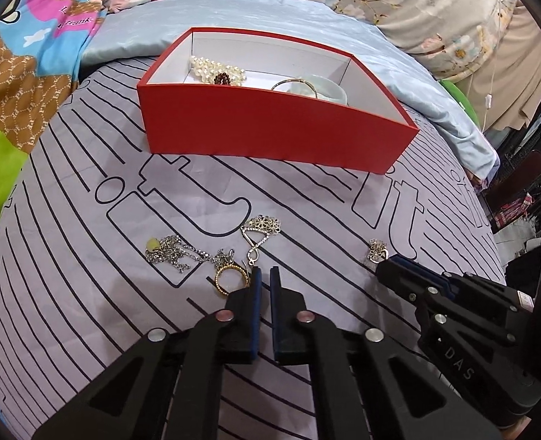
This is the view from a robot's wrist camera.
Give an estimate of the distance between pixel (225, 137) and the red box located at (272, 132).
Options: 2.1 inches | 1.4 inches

1.4 inches

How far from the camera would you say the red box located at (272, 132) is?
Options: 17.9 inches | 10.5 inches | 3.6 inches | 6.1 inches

6.1 inches

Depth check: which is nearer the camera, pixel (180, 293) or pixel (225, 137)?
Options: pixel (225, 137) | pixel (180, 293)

pixel (180, 293)

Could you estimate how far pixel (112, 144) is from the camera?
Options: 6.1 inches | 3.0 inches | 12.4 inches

6.1 inches

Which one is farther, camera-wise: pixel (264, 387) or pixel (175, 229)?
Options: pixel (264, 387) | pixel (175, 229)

pixel (175, 229)

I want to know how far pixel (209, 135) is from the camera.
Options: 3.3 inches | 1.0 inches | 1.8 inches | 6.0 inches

6.0 inches

